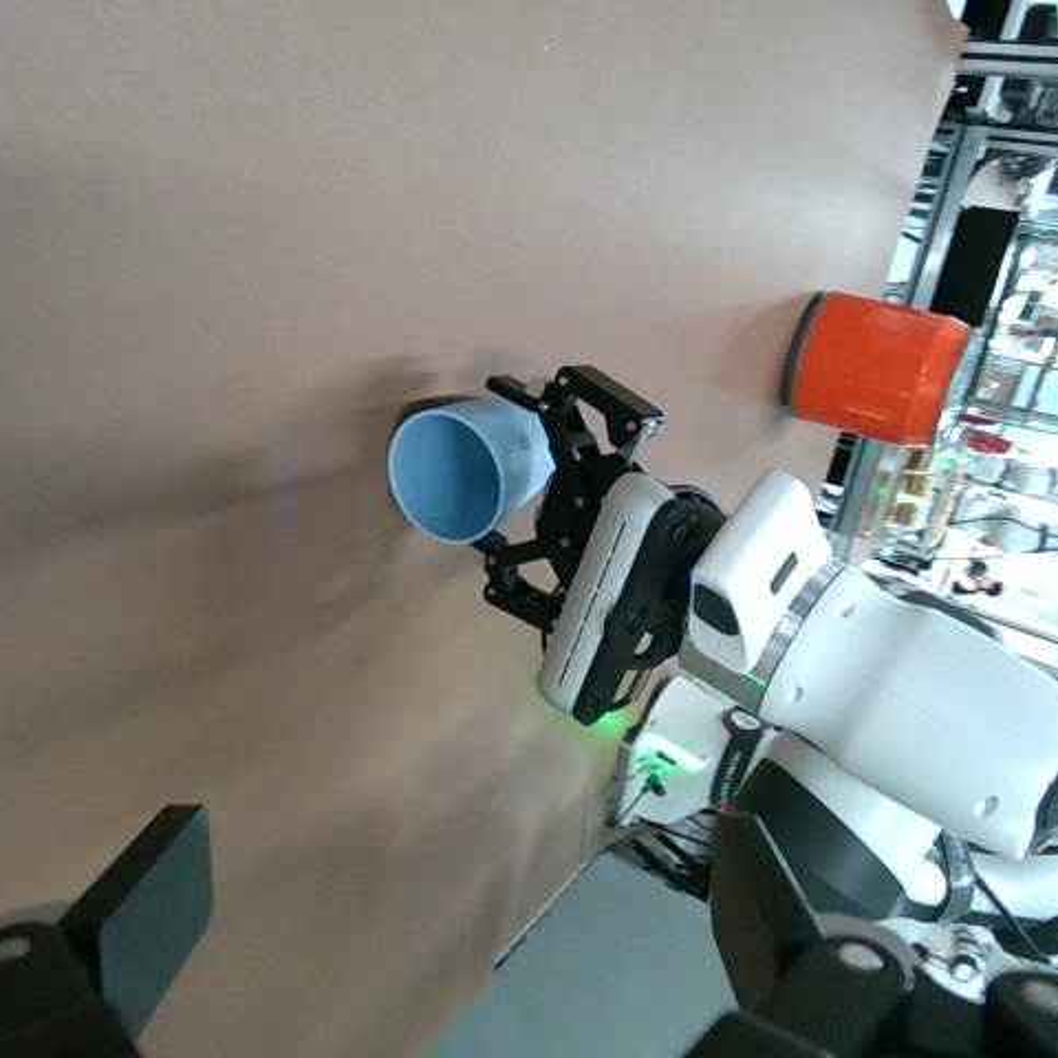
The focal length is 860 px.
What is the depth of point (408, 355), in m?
0.491
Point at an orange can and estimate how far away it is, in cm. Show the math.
Pixel: (873, 362)
Edges: (794, 344), (949, 388)
Size in pixels = sqrt((949 - 794)^2 + (388 - 344)^2) = 161 px
Real size ≈ 20.5 cm
Depth = focal length * real size / size in pixels = 860 * 20.5 / 161 = 109.5 cm
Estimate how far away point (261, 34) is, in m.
0.344
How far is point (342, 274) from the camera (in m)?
0.427
